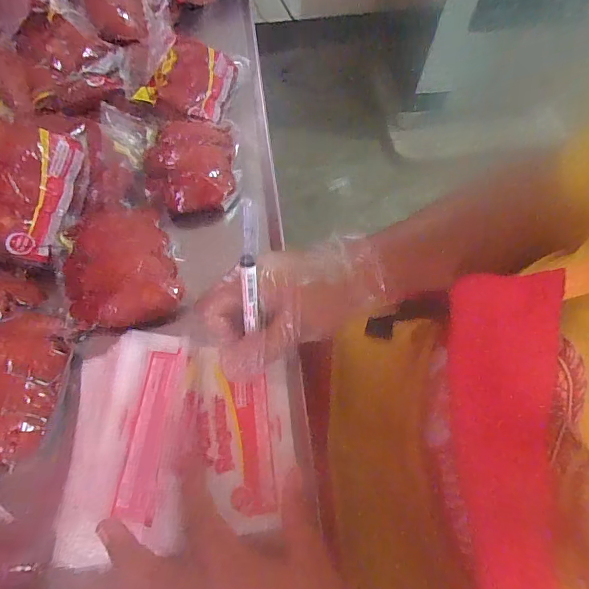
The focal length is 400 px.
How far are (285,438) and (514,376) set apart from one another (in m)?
0.19

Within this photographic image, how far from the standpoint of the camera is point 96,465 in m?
0.31

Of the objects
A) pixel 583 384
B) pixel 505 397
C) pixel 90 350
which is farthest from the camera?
pixel 90 350

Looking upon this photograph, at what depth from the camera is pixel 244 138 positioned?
1.598 ft

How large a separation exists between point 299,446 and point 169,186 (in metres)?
0.30

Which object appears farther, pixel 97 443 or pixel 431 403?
pixel 431 403

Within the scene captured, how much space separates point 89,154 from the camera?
41.6cm

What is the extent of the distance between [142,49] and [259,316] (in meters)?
0.41

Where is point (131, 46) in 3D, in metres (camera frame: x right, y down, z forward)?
(-0.203, -0.308, 0.498)

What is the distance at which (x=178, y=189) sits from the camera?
42.6 cm

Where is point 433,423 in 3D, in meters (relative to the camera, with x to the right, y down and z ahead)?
(0.125, 0.117, 0.355)

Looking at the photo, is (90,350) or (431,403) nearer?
(431,403)

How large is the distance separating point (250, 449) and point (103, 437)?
0.12 m

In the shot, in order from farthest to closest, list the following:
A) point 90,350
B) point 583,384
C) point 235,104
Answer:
point 235,104, point 90,350, point 583,384

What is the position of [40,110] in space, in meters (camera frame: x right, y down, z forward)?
(-0.259, -0.188, 0.409)

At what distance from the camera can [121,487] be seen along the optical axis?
30.1cm

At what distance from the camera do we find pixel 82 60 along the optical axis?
1.484 ft

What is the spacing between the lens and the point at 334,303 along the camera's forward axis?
0.34 meters

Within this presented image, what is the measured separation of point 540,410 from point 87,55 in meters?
0.57

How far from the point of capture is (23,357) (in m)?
0.35

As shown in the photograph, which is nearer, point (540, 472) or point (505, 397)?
point (540, 472)

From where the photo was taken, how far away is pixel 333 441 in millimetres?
395

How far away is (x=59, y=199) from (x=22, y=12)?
0.20 metres
